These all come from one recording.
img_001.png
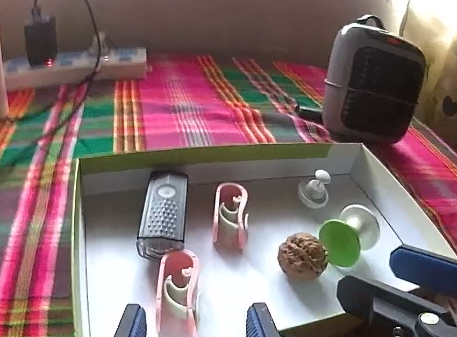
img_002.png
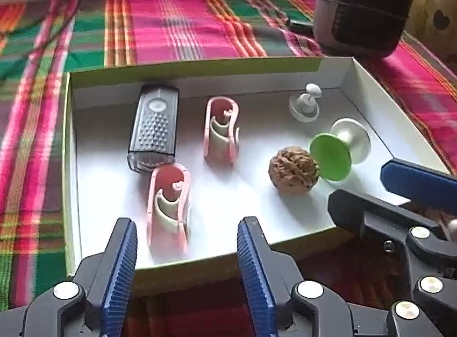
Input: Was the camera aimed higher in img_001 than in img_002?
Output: yes
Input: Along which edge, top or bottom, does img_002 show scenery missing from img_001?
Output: bottom
